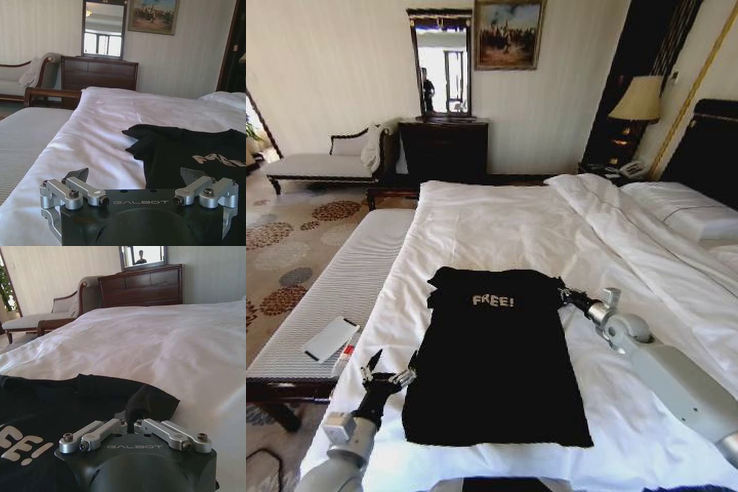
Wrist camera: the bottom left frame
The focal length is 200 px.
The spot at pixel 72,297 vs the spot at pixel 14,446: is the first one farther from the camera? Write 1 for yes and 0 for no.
1
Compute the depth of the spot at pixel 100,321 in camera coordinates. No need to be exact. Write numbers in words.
One thousand thirty-eight millimetres.
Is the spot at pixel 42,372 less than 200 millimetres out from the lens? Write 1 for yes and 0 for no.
0
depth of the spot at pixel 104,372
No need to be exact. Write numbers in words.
Four hundred ninety millimetres.
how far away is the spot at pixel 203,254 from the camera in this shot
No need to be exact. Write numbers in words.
Two thousand seven hundred forty-six millimetres.
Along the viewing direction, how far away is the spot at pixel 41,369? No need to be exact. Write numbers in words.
Five hundred fifty-five millimetres.
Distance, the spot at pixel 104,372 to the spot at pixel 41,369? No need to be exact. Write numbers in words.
One hundred ninety-three millimetres.
